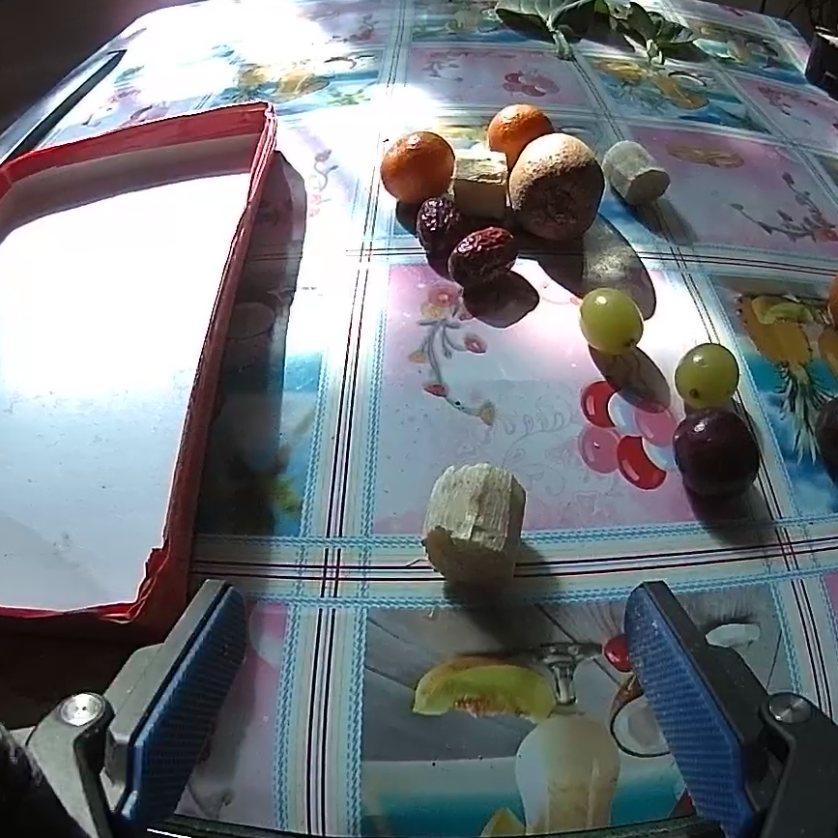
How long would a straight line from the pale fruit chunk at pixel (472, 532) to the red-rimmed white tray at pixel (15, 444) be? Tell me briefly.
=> About 0.184 metres apart.
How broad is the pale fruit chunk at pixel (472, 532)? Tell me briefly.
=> My estimate is 0.026 metres.
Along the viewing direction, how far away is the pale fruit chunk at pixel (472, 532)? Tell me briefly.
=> The camera is 0.149 metres from the pale fruit chunk at pixel (472, 532).
